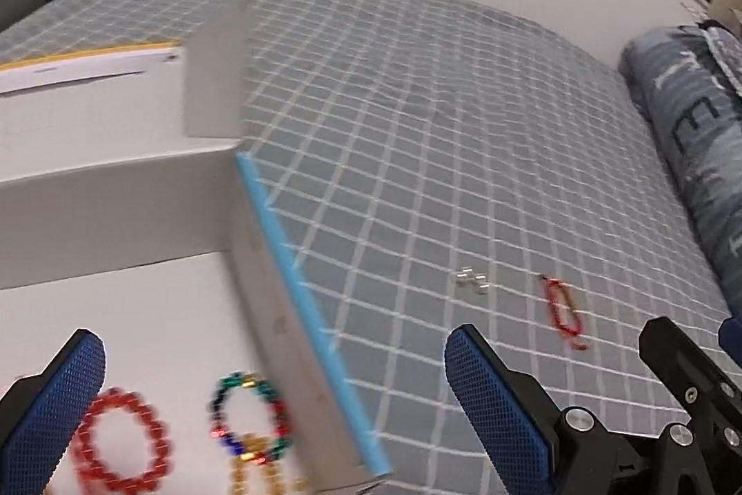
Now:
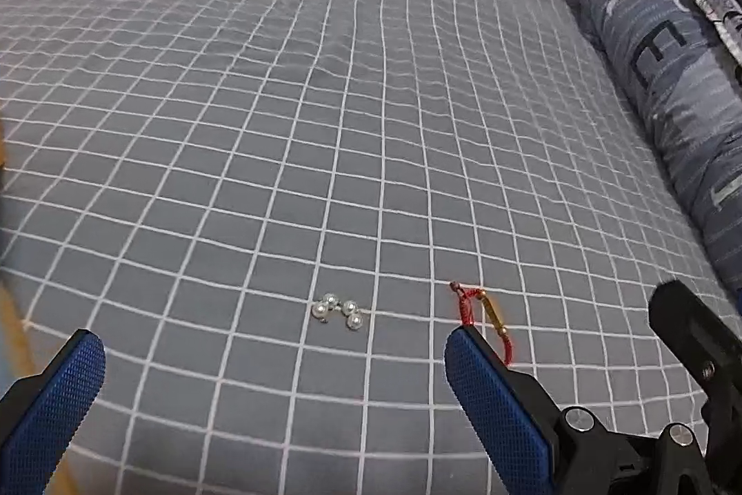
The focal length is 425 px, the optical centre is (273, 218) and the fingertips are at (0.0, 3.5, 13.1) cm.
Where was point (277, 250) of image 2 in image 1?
[428, 235]
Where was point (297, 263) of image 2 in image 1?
[440, 245]
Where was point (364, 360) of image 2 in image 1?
[489, 315]
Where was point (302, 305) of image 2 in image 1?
[446, 273]
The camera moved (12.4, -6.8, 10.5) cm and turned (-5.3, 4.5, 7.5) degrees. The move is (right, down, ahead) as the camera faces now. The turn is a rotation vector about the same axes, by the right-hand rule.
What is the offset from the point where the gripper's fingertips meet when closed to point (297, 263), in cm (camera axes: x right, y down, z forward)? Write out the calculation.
Match in image 1: (440, 245)
Lens distortion: too large to triangulate
Depth by eye ≈ 33.5 cm
Right of the camera = (x - centre x) * depth / focal length = (297 - 273) * 33.5 / 425 = 1.9 cm
Down from the camera = (y - centre y) * depth / focal length = (263 - 218) * 33.5 / 425 = 3.5 cm
Offset = (right, down, depth) - fingertips = (1.9, 3.5, 33.5) - (0.0, 3.5, 13.1) = (1.9, 0.0, 20.4) cm
Would closing now pinch that exact spot? no
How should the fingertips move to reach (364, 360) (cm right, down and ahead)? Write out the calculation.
Match in image 1: (489, 315)
Lens distortion: large, but it mostly cancels out here
With the camera's turn undone = (489, 315) rotated by (5.3, -4.5, -7.5) degrees = (454, 246)
Disparity in y = 246 - 360 = -114 px
Pixels from centre = 246 - 218 = 28 px
Depth = (focal length * move down - pixels from centre * move ahead) / disparity = (425 * (-6.8) - 28 * 10.5) / (-114) = (-2890 - 294) / (-114) = -3184 / (-114) = 27.9 cm
Right of the camera ≈ 6.3 cm
Down from the camera ≈ 9.8 cm
Offset = (right, down, depth) - fingertips = (6.3, 9.8, 27.9) - (0.0, 3.5, 13.1) = (6.3, 6.3, 14.8) cm
Would closing now pinch that exact spot? no
